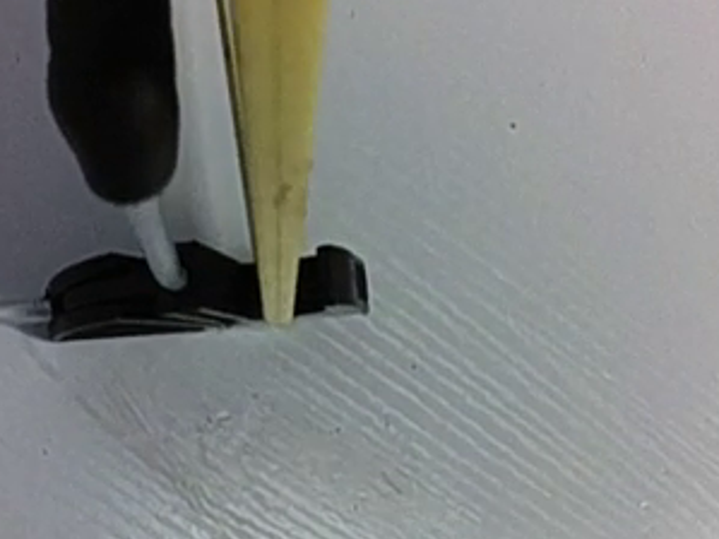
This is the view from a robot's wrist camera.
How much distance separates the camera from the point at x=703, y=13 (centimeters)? 33.7 centimeters
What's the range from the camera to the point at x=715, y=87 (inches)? 12.8 inches
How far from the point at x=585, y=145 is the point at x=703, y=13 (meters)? 0.126 meters
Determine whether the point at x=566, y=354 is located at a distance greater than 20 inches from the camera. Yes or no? No
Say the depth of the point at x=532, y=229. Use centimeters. 25.0 centimeters
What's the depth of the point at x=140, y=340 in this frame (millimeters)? 184 millimeters
